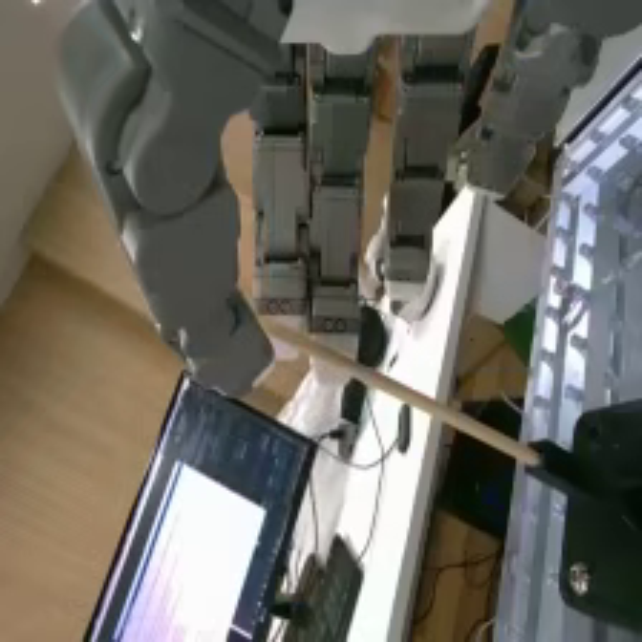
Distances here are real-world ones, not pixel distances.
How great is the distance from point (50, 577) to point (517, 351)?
2524 mm

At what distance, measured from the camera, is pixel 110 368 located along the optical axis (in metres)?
2.43

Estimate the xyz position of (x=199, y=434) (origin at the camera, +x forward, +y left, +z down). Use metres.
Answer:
(0.845, 0.271, 0.186)

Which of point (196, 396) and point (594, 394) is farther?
point (196, 396)

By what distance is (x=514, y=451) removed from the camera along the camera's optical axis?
0.540 feet

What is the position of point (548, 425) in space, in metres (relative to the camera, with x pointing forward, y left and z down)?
(0.235, -0.135, 0.048)

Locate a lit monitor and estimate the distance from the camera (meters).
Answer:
(196, 531), 0.807 meters

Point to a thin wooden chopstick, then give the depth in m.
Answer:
[419, 399], 0.162 m

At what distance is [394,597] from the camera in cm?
48.2

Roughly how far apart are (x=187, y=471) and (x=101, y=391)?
190.6 centimetres

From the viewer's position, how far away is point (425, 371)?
0.62m

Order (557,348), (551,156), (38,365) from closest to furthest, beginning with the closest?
(557,348), (551,156), (38,365)

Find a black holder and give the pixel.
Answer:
(606, 517)

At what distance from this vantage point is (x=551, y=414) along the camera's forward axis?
9.30 inches

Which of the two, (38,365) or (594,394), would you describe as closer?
(594,394)

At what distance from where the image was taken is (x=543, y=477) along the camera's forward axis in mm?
165

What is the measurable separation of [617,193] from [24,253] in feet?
9.93

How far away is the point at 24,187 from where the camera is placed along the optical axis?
2.27 meters

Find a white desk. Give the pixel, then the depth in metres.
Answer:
(399, 574), 0.488 metres

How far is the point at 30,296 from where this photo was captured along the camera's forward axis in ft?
8.02

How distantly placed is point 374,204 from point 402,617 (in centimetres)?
284.7
